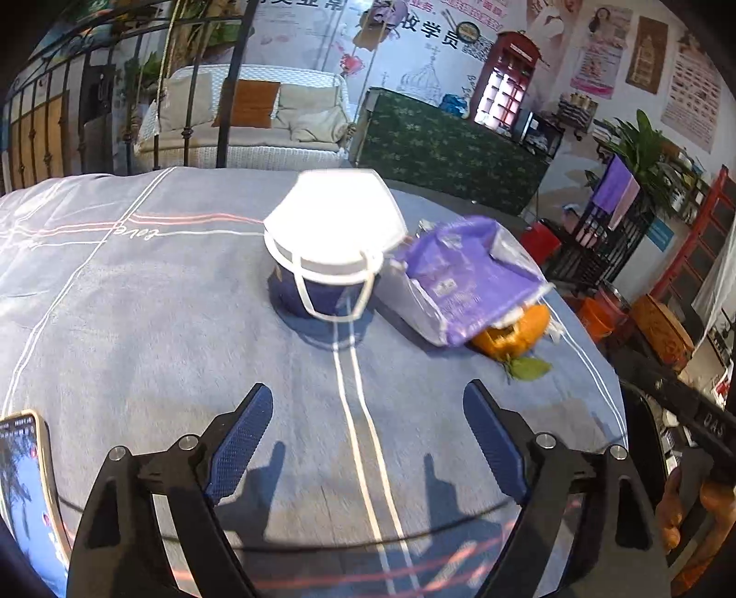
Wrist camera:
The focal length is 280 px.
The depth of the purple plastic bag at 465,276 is 24.4 cm.
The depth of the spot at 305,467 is 13.5 cm.
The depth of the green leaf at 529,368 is 24.5 cm.
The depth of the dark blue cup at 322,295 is 20.9 cm.
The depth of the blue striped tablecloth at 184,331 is 17.6 cm.
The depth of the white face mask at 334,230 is 19.6 cm.
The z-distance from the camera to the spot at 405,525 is 11.8 cm.
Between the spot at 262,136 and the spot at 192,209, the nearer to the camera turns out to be the spot at 192,209.
